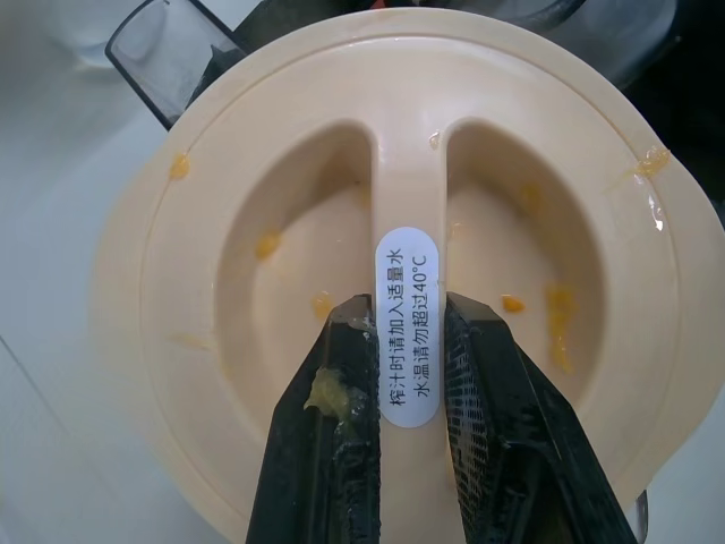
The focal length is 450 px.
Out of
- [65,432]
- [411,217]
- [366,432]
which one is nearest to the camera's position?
[366,432]

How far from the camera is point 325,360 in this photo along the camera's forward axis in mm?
73

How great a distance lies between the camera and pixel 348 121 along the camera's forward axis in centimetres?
10.5

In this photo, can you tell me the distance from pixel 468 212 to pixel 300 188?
1.74 inches

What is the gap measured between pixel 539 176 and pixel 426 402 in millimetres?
60

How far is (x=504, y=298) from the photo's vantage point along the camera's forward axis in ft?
0.370

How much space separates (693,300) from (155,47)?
34.3cm

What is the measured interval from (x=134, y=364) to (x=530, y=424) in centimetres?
8.6

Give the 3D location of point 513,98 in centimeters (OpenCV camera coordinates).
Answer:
(3.7, -4.2, 10.6)

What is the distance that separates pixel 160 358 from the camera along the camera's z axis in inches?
4.02

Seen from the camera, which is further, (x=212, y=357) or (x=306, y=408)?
(x=212, y=357)

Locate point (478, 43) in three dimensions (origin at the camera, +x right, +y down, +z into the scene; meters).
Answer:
(0.029, -0.056, 0.108)

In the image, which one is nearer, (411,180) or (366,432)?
(366,432)

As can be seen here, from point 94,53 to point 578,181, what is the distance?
0.343 meters

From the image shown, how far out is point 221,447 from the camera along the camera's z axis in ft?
0.341

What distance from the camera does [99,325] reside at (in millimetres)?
104

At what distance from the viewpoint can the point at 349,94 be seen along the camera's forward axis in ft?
0.352

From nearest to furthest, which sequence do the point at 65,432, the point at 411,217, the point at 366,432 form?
the point at 366,432 < the point at 411,217 < the point at 65,432

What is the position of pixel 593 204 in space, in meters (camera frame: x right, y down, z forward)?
(0.054, -0.016, 0.102)

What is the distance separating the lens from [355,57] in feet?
0.360

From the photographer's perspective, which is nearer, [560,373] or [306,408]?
[306,408]

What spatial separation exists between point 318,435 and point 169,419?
2.26 inches

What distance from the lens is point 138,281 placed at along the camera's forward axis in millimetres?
103
